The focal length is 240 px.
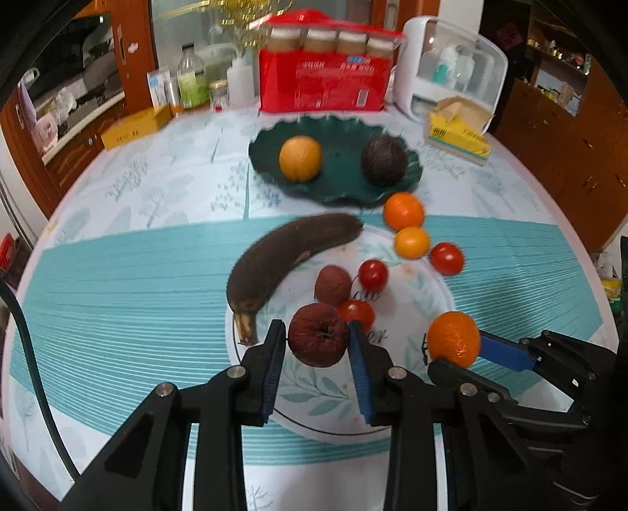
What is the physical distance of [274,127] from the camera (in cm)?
33.8

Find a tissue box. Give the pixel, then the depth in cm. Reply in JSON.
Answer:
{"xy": [459, 130], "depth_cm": 34.4}

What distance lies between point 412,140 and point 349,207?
267mm

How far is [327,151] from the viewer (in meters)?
0.326

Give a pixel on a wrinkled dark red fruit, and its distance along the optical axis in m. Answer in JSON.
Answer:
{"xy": [319, 340], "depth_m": 0.108}

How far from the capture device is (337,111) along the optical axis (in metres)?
0.454

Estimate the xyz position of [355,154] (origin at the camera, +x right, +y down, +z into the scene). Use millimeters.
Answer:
(63, -164, 324)

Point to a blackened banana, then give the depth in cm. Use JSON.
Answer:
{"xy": [290, 251], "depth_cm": 19.6}

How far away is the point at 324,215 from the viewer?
0.216m

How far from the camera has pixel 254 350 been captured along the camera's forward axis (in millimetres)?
96

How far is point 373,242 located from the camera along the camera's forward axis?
23.8 centimetres

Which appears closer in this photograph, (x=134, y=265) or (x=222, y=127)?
(x=134, y=265)

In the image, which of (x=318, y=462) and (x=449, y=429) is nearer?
(x=449, y=429)

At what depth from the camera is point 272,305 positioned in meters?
0.195

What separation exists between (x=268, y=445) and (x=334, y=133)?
0.419m

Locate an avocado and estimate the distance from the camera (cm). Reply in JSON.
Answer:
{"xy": [384, 160], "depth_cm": 24.9}

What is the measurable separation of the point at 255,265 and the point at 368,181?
0.624 feet

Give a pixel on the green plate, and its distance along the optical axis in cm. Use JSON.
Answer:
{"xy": [334, 188], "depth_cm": 27.8}

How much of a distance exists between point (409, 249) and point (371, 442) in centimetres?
16.8

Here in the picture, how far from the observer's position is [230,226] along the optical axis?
9.61 inches

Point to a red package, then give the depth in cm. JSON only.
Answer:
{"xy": [325, 82], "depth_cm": 38.1}

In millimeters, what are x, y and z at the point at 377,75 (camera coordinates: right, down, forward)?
(138, -405, 380)

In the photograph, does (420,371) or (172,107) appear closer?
(420,371)
